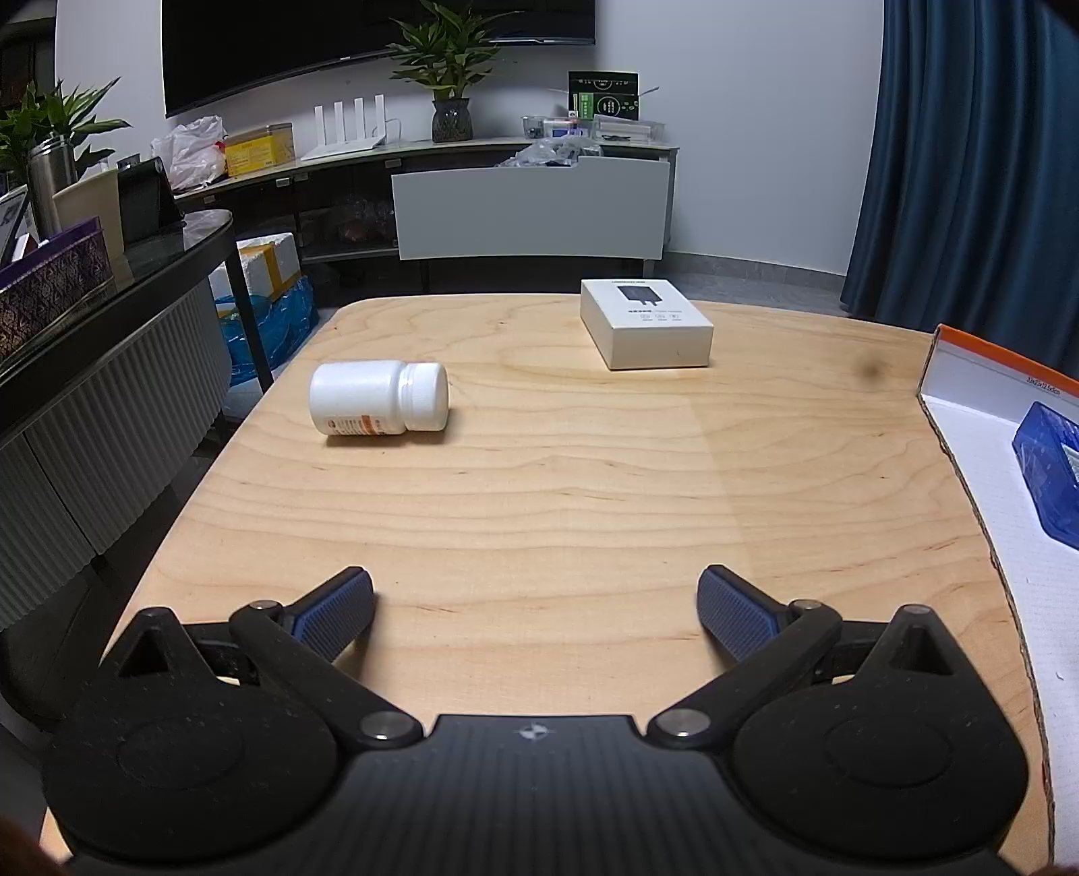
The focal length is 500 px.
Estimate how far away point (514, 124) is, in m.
1.205
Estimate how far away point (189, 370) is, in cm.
35.3
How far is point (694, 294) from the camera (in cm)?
136.2
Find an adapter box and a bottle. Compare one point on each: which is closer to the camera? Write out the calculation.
Adapter box: at (642, 323), depth ~ 24.1 cm
Bottle: at (384, 397), depth ~ 19.3 cm
Depths: 19.3 < 24.1
Answer: bottle
